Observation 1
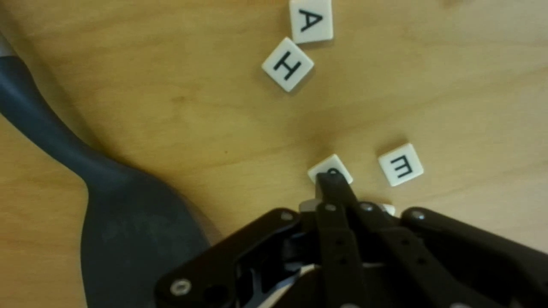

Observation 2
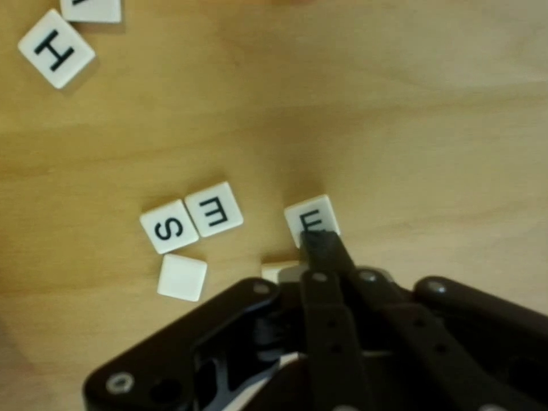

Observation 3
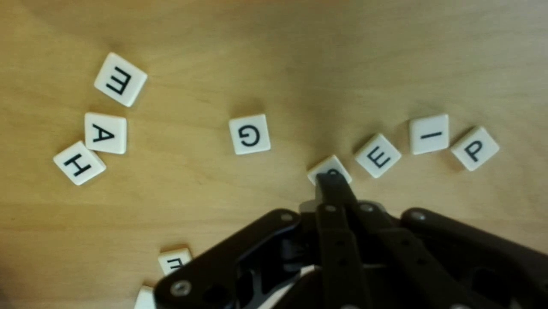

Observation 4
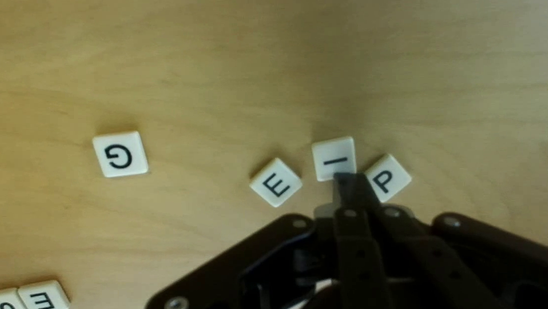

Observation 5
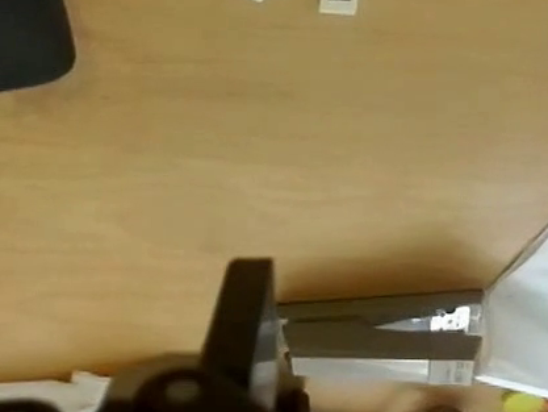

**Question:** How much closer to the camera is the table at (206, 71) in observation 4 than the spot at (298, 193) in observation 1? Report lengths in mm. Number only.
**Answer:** 30

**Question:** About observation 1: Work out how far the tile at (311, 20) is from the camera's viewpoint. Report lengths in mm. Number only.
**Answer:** 143

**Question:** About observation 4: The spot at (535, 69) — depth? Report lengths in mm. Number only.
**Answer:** 158

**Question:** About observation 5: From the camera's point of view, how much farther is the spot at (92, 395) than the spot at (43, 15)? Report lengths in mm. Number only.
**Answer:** 266

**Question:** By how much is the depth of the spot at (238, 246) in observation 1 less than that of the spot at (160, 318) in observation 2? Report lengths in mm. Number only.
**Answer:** 88

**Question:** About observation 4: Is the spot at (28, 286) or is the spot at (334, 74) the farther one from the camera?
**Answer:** spot at (28, 286)

